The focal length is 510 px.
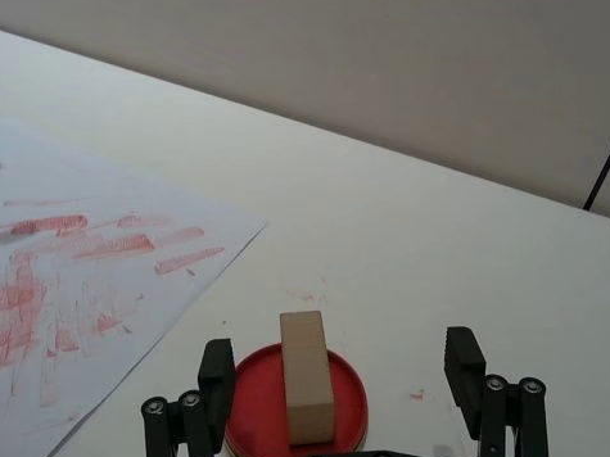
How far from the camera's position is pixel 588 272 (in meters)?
0.33

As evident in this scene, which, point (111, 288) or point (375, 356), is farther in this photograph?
point (111, 288)

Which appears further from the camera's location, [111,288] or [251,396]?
[111,288]

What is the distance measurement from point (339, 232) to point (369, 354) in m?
0.10

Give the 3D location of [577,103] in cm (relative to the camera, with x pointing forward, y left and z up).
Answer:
(36.8, -20.6, 9.5)

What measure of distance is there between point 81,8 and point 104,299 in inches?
14.50

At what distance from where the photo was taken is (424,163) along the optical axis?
1.382 ft

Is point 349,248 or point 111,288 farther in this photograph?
point 349,248

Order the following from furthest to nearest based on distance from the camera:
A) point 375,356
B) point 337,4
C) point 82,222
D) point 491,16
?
1. point 337,4
2. point 491,16
3. point 82,222
4. point 375,356

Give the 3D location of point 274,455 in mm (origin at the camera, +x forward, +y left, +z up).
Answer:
(205, 12, -91)

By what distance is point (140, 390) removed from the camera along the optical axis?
0.785 feet

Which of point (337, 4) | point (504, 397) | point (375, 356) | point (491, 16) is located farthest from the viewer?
point (337, 4)

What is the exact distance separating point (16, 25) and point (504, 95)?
517 millimetres

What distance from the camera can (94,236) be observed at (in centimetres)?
31.9

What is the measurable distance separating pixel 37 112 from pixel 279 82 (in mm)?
207

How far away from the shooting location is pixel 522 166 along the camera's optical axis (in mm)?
408

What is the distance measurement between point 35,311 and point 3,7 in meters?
0.44

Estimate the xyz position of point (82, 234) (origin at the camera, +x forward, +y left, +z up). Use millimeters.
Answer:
(320, 138, -4)

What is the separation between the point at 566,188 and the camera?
40.1 cm

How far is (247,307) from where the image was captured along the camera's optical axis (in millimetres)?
287

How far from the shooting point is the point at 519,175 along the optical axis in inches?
16.23

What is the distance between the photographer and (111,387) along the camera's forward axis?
9.43 inches

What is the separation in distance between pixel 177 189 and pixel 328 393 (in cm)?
21.3
